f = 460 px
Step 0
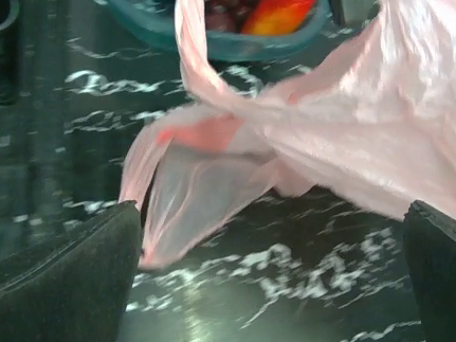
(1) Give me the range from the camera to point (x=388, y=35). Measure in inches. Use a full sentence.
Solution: Point (x=388, y=35) appears at a camera distance of 7.9 in.
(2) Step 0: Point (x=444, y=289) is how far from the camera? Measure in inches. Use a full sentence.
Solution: The z-distance from the camera to point (x=444, y=289) is 4.3 in.
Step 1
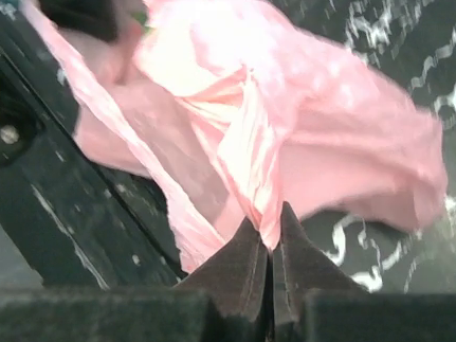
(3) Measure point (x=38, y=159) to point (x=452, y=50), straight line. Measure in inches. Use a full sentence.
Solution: The segment joining point (x=38, y=159) and point (x=452, y=50) has a length of 17.9 in.
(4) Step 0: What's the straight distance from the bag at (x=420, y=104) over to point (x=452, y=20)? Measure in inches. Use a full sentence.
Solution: A string stretched from the bag at (x=420, y=104) to point (x=452, y=20) would measure 1.6 in.
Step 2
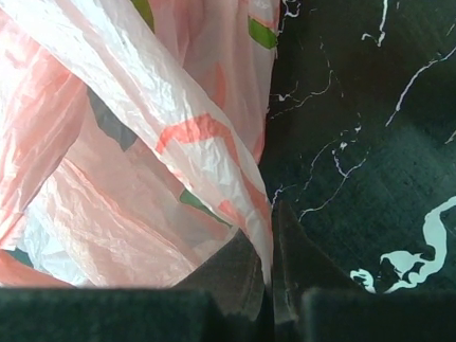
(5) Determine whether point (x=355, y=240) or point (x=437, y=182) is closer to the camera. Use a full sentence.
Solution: Between point (x=355, y=240) and point (x=437, y=182), the one closer to the camera is point (x=437, y=182).
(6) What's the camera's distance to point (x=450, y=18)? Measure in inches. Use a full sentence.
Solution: The z-distance from the camera to point (x=450, y=18) is 7.2 in.
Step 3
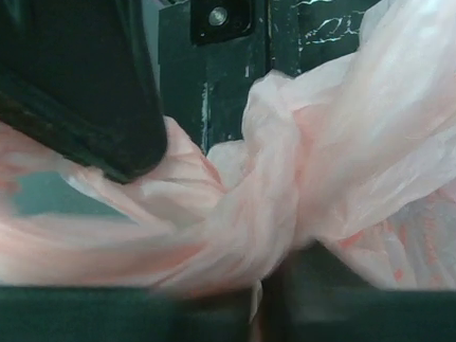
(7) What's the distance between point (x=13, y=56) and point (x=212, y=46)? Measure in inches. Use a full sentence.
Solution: Point (x=212, y=46) lies at a distance from point (x=13, y=56) of about 15.9 in.
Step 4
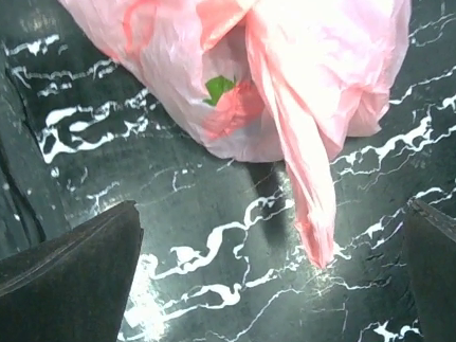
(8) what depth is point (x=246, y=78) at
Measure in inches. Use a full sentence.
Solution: The depth of point (x=246, y=78) is 13.5 in.
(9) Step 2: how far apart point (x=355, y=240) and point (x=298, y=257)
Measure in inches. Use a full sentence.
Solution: In the real scene, point (x=355, y=240) and point (x=298, y=257) are separated by 6.7 in, point to point.
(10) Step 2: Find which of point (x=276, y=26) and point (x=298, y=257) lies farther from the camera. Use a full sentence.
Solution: In terms of distance to the camera, between point (x=276, y=26) and point (x=298, y=257) the larger belongs to point (x=276, y=26).
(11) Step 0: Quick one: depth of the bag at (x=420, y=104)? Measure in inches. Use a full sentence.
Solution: The distance between the lens and the bag at (x=420, y=104) is 8.2 in.
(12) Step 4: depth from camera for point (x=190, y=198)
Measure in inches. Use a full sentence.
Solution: Point (x=190, y=198) is at a depth of 15.6 in.
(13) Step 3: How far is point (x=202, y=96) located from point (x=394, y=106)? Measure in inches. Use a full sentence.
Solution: Between point (x=202, y=96) and point (x=394, y=106), the distance is 13.9 in.
